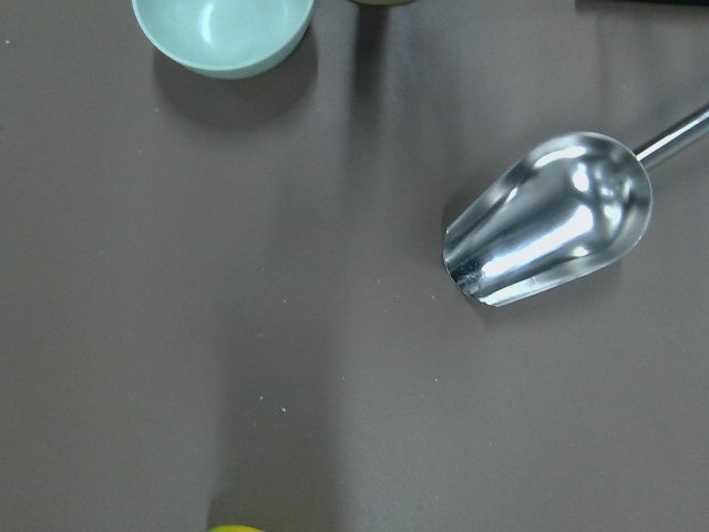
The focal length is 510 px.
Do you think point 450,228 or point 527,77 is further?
point 527,77

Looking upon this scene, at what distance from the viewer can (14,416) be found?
1.312 ft

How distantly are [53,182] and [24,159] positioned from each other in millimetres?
32

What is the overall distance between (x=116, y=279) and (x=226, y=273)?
0.088 metres

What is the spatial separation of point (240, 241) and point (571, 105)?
0.281 meters

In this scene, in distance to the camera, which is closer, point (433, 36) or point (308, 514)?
point (308, 514)

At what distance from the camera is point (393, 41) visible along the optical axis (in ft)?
1.362

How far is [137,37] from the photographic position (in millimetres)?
425

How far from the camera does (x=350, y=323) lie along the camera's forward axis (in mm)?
396

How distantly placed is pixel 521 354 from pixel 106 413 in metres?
0.322

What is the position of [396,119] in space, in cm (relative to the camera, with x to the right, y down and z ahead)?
(3.2, -11.6, 40.9)

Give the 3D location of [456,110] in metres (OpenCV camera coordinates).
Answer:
(0.080, -0.122, 0.407)

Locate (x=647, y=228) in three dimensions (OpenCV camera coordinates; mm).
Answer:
(224, -27, 393)

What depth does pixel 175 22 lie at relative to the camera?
39.9 cm

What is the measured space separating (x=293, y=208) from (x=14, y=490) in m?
0.307

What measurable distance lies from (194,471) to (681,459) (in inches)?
14.34

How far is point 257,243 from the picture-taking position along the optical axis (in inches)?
15.93

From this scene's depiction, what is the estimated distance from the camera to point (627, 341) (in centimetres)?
38.6

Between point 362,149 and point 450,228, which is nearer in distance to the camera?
point 450,228

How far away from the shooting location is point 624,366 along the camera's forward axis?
38.4 cm

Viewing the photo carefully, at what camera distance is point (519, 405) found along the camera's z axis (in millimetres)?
385
